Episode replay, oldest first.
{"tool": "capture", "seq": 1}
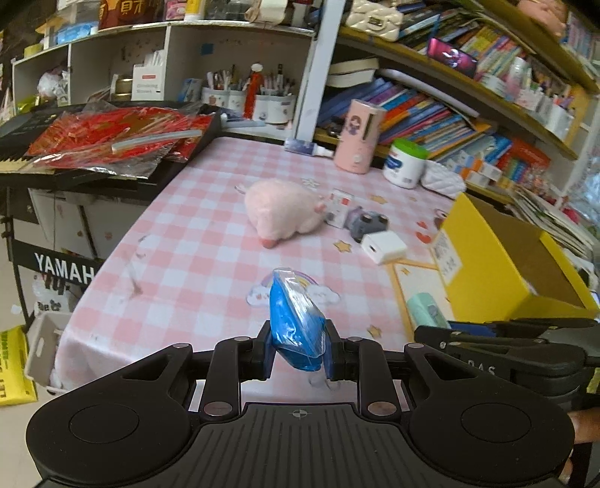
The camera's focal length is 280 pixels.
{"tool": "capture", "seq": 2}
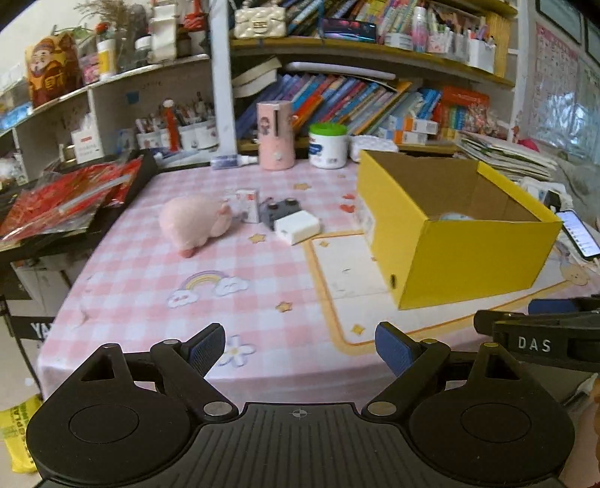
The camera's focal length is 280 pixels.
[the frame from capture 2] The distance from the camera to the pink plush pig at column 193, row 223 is 36.8 cm.
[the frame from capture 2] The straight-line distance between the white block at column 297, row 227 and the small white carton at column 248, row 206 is 9.4 cm.
